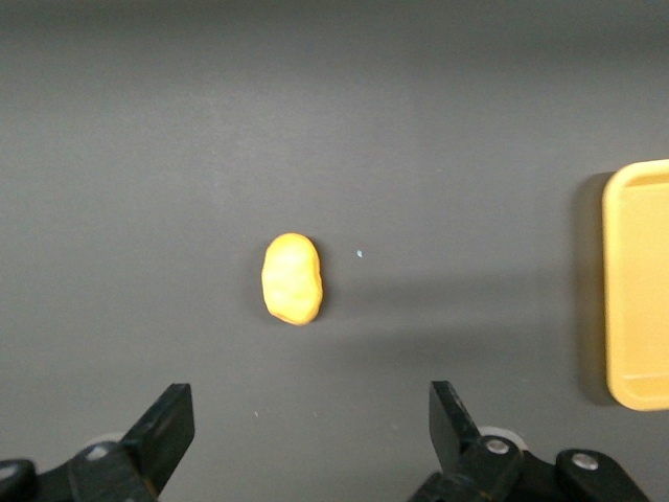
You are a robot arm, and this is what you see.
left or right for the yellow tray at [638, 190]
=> Right
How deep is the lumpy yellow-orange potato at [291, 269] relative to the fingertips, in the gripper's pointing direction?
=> 23.5 centimeters
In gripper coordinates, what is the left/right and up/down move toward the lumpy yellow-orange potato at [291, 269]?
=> 3.6 centimeters to the left and 2.8 centimeters up
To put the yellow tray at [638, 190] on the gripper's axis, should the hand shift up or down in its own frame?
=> Up
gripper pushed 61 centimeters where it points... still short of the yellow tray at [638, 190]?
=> No
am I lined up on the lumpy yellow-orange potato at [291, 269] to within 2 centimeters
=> No
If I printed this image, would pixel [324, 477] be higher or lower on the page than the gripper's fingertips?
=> Lower
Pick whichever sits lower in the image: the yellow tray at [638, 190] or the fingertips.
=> The fingertips
